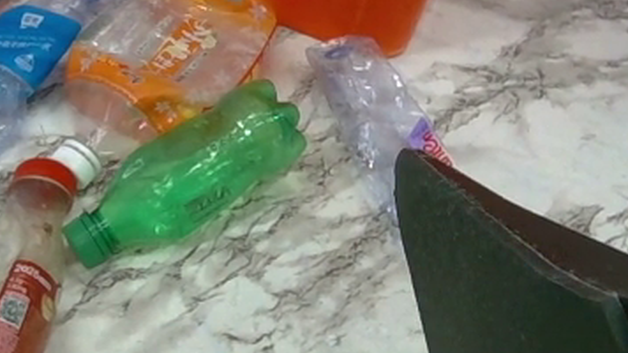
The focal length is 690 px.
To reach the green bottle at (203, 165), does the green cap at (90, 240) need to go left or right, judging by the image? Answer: right
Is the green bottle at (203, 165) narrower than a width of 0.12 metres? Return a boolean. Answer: true
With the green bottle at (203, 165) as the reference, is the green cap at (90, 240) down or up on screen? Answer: down
